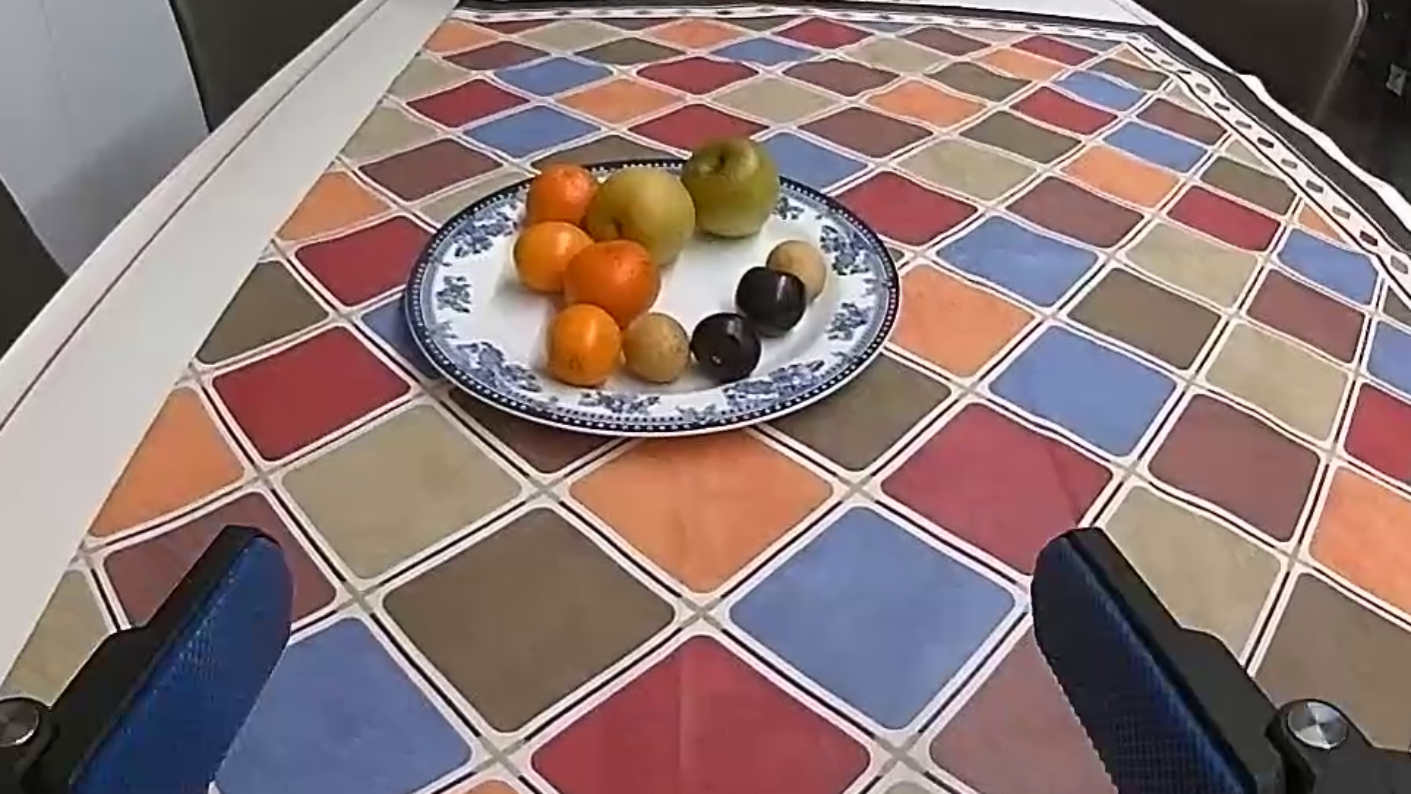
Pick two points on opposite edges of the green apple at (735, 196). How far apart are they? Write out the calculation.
Physical size ≈ 4.9 cm
Endpoints: (718, 139), (748, 237)
Size in pixels = √((748 - 718)² + (237 - 139)²) = 102 px
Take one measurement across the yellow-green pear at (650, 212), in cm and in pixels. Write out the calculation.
Physical size ≈ 4.7 cm
Endpoints: (598, 189), (692, 232)
Size in pixels = √((692 - 598)² + (232 - 189)²) = 103 px
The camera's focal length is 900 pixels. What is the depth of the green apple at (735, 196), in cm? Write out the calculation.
Distance = focal length × physical size / size in pixels = 900 × 4.9 / 102 = 43.2 cm
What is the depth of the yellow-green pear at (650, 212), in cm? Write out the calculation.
Distance = focal length × physical size / size in pixels = 900 × 4.7 / 103 = 41.1 cm
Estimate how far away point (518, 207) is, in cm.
45.9
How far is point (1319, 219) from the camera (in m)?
0.478
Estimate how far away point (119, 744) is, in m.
0.063
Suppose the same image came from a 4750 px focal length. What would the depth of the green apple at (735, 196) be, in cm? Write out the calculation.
Distance = focal length × physical size / size in pixels = 4750 × 4.9 / 102 = 228.2 cm
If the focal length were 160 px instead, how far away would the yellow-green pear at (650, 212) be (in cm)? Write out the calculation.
Distance = focal length × physical size / size in pixels = 160 × 4.7 / 103 = 7.3 cm
